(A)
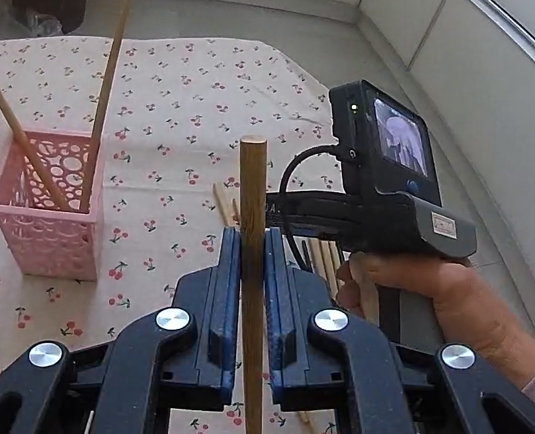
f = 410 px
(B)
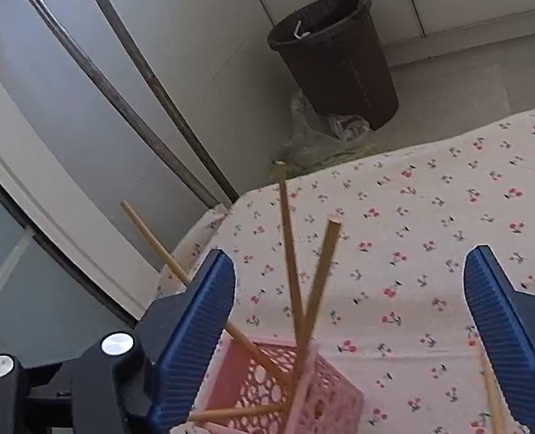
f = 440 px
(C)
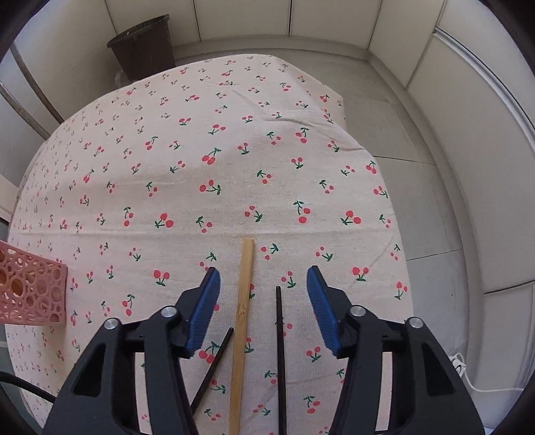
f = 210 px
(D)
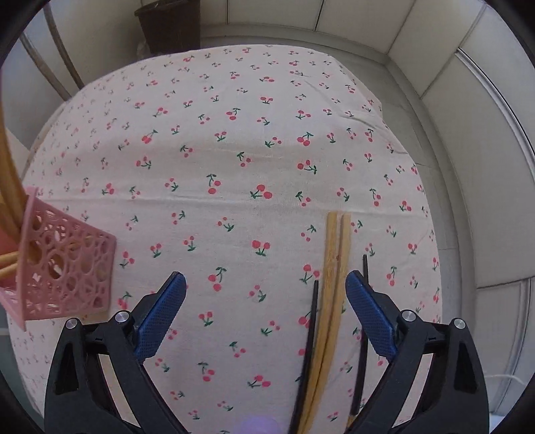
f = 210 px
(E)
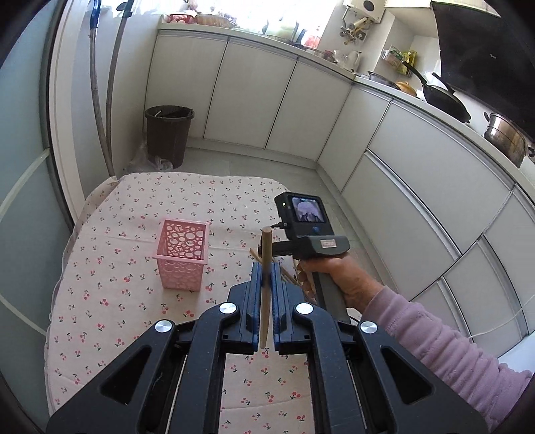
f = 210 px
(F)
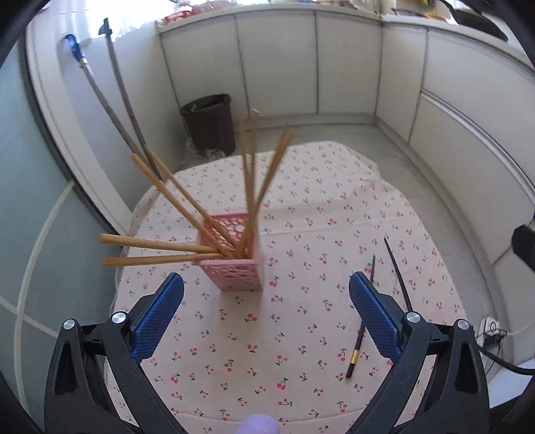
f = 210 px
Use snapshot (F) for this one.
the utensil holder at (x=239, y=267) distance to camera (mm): 236
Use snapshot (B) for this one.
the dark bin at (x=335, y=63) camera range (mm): 903
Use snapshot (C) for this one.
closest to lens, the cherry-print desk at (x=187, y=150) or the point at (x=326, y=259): point at (x=326, y=259)
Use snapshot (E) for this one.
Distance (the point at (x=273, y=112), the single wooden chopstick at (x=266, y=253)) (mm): 1206
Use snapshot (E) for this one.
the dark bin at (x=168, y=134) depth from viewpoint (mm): 836
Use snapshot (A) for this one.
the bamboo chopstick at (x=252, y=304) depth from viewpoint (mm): 124
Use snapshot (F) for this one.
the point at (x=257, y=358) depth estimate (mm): 226
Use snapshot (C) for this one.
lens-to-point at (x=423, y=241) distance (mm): 414
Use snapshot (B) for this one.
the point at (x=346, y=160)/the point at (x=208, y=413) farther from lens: point at (x=346, y=160)
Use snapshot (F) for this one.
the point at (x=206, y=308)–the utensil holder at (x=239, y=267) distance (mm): 107
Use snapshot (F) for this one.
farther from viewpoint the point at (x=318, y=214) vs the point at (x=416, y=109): point at (x=416, y=109)
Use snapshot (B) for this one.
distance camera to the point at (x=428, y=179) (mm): 455
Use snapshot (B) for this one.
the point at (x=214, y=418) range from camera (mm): 277
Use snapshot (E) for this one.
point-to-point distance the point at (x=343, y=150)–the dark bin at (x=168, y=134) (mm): 992
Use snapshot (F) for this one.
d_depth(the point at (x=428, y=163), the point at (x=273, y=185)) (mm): 290
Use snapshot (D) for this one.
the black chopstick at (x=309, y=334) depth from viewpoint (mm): 138
